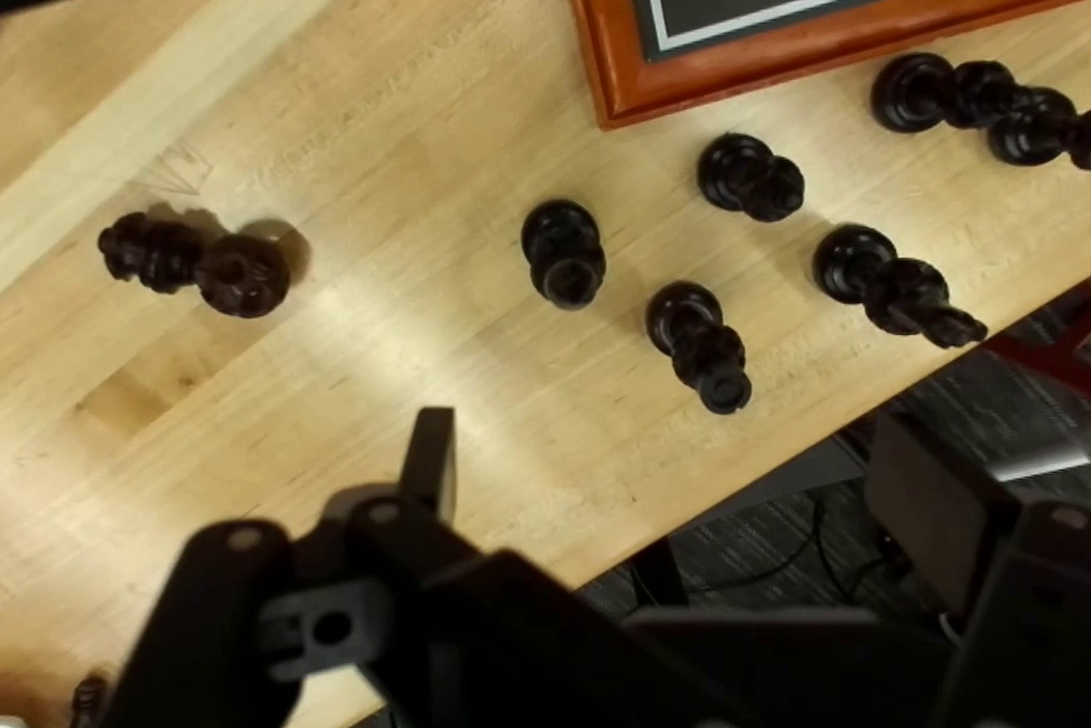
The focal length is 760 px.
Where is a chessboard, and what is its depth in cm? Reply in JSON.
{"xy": [692, 42], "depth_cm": 26.0}
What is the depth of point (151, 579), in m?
0.365
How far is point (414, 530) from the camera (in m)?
0.109
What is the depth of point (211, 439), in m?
0.338
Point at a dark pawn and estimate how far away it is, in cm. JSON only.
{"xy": [692, 337], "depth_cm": 26.0}
